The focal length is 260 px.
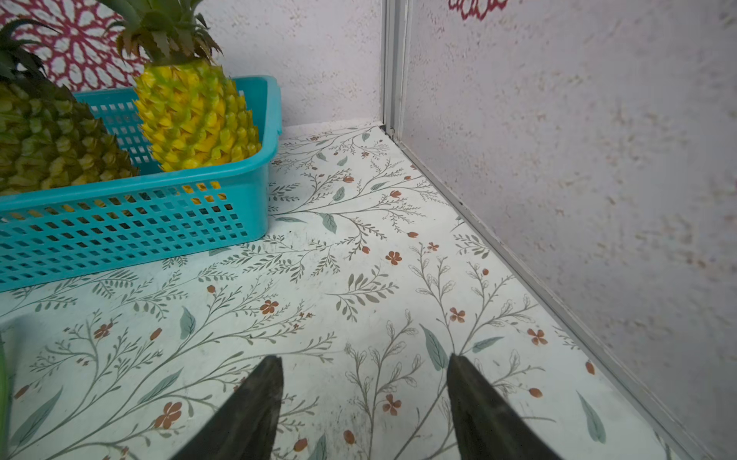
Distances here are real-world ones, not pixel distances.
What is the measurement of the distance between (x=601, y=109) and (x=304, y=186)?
1.055 ft

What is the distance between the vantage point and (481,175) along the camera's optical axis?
14.02 inches

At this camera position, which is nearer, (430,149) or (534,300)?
(534,300)

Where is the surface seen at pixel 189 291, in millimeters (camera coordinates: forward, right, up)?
(247, -169, -60)

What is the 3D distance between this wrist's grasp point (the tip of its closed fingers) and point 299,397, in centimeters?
11.9

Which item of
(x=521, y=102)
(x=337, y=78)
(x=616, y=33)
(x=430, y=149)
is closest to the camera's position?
(x=616, y=33)

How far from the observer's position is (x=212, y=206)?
0.23 meters

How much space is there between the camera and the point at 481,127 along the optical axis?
0.34 m

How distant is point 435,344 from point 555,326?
0.10 m

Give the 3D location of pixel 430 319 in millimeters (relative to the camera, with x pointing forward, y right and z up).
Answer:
(222, 57, -76)

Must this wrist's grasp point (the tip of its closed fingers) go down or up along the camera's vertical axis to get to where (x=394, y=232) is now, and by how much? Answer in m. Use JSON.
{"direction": "up", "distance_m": 0.044}

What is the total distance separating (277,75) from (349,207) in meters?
0.29

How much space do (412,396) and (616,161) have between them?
0.777ft

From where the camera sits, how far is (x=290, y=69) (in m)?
0.46

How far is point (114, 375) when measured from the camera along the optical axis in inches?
7.69

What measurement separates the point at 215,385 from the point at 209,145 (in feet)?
0.68

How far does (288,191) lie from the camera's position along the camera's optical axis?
357mm

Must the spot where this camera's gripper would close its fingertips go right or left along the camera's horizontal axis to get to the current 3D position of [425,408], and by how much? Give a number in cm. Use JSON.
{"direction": "right", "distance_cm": 4.1}

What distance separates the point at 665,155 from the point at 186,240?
0.40m

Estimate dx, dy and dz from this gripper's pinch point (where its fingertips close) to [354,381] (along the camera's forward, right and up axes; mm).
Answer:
(95, -9, -57)

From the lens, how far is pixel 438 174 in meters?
0.46

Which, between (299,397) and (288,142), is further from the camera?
(288,142)

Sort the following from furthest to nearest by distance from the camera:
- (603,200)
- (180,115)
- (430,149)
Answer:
1. (430,149)
2. (180,115)
3. (603,200)

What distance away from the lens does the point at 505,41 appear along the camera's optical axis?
0.912 feet

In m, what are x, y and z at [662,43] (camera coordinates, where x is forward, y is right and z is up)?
(0.171, 0.198, 0.113)

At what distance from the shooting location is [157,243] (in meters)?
0.25
